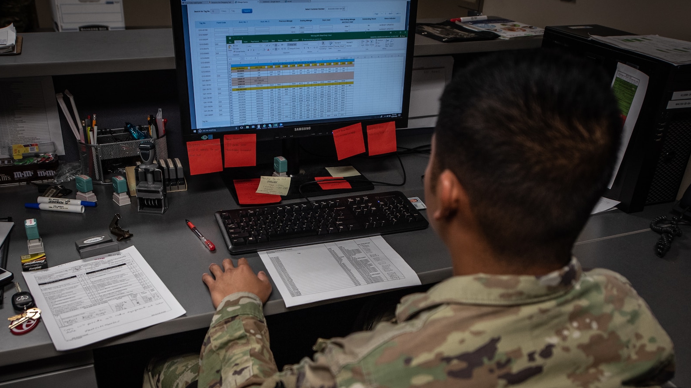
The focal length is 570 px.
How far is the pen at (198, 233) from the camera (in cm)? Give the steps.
Edge pixels: (185, 221), (215, 250)
True size parallel to the image plane ≈ 9.0 cm
Apparent size = sqrt((215 - 185)^2 + (250 - 221)^2) = 42 px
Distance from the camera = focal length * true size / apparent size = 570 * 9.0 / 42 = 122.1 cm
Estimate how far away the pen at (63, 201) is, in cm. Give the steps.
Edge pixels: (37, 199), (96, 203)
True size parallel to the image plane ≈ 13.6 cm
Apparent size = sqrt((96 - 37)^2 + (203 - 199)^2) = 59 px
Distance from the camera = focal length * true size / apparent size = 570 * 13.6 / 59 = 131.4 cm
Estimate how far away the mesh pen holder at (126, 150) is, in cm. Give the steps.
Edge pixels: (80, 162), (167, 156)
True size parallel to the image plane ≈ 21.8 cm
Apparent size = sqrt((167 - 80)^2 + (162 - 156)^2) = 87 px
Distance from the camera = focal length * true size / apparent size = 570 * 21.8 / 87 = 142.8 cm
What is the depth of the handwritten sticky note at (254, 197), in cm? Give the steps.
Edge pixels: (238, 199), (280, 196)
True size parallel to the image plane ≈ 10.9 cm
Apparent size = sqrt((280 - 238)^2 + (199 - 196)^2) = 42 px
Distance from the camera = focal length * true size / apparent size = 570 * 10.9 / 42 = 147.9 cm
